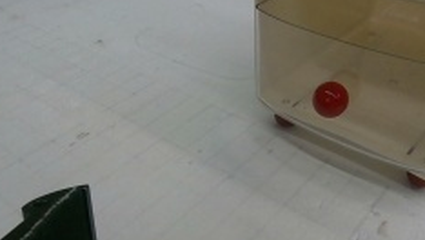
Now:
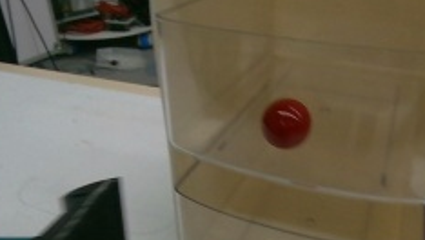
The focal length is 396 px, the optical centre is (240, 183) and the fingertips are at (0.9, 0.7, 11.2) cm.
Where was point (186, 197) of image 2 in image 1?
[265, 13]
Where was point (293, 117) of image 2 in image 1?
out of view
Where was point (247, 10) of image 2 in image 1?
out of view
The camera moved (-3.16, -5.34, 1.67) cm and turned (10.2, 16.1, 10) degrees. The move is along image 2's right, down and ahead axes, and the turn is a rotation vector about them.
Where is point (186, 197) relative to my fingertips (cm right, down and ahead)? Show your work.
In image 1: (265, 13)
Lens distortion: small
Without the rotation = (265, 13) rotated by (-10.2, -16.1, -10) degrees = (131, 95)
Shift in y = 95 - 197 = -102 px
Pixels from centre = 95 - 183 = -88 px
Depth = (focal length · move down - pixels from centre · move ahead) / shift = (396 · (-5.34) - (-88) · 1.67) / (-102) = (-2114.64 - (-146.96)) / (-102) = -1967.68 / (-102) = 19.3 cm
Right of the camera = (x - centre x) · depth / focal length = (186 - 240) · 19.3 / 396 = -2.6 cm
Down from the camera = (y - centre y) · depth / focal length = (197 - 183) · 19.3 / 396 = 0.7 cm
Offset = (right, down, depth) - fingertips = (-2.6, 0.7, 19.3) - (0.9, 0.7, 11.2) = (-3.5, 0.0, 8.1) cm
Would closing now pinch that exact spot? no
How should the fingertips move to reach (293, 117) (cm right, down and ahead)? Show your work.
In image 1: out of view, so can't triangulate
Estimated depth ≈ 13.9 cm
Right of the camera = (x - centre x) · depth / focal length = (293 - 240) · 13.9 / 396 = 1.9 cm
Down from the camera = (y - centre y) · depth / focal length = (117 - 183) · 13.9 / 396 = -2.3 cm
Offset = (right, down, depth) - fingertips = (1.9, -2.3, 13.9) - (0.9, 0.7, 11.2) = (1.0, -3.0, 2.7) cm
Would closing now pinch that exact spot? no
